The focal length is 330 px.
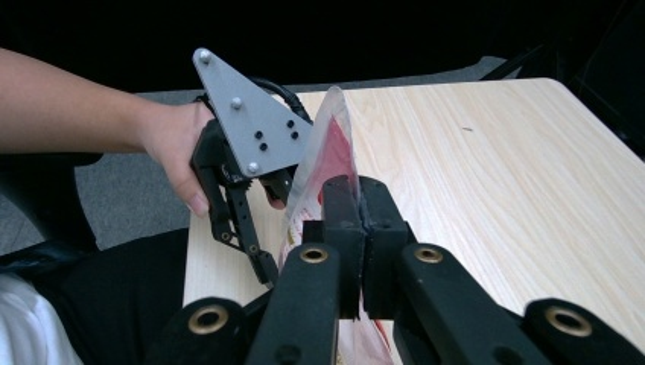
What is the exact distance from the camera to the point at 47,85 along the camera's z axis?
0.921 feet

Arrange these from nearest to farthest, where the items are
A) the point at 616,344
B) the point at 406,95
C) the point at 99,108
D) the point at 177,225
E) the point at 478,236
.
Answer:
the point at 616,344, the point at 99,108, the point at 478,236, the point at 406,95, the point at 177,225

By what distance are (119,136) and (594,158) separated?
575mm

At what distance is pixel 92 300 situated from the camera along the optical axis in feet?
1.195

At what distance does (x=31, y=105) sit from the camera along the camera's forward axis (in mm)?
278

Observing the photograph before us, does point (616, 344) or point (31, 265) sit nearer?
point (616, 344)

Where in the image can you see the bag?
(327, 149)

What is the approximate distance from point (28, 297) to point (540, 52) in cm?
163.4

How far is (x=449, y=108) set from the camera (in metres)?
0.503

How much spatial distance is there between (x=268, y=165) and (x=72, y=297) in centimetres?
32.9

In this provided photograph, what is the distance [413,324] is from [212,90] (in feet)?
0.506

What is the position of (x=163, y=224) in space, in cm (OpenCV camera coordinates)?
(-50.6, 13.5, 105.2)

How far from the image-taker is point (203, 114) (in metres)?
0.261

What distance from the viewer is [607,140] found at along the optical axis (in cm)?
47.5

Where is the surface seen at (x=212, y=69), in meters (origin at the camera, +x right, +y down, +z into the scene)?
(-0.059, -0.060, 0.176)

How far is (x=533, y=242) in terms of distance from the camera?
36.3 cm

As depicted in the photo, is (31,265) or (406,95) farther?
(406,95)

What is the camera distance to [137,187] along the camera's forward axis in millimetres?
1132
